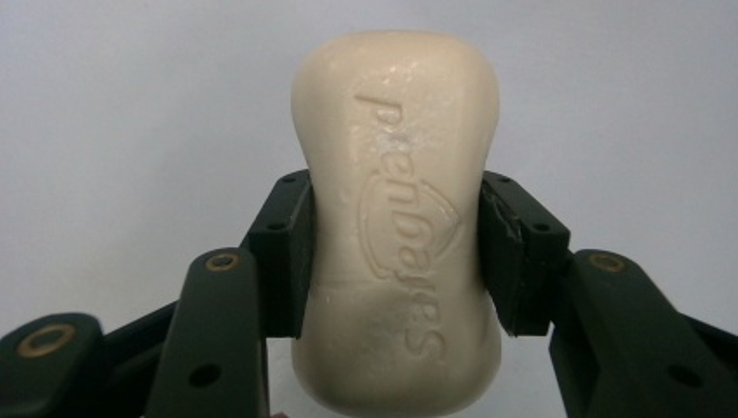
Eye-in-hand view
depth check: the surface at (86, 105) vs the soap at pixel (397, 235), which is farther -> The surface at (86, 105)
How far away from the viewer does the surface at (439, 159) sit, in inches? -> Approx. 3.3 in
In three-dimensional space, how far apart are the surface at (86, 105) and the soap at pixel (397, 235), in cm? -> Approx. 18.8 cm
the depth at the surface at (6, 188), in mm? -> Approx. 177 mm
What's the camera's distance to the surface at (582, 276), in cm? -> Approx. 6.9 cm
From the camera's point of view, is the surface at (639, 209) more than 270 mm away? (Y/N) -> N
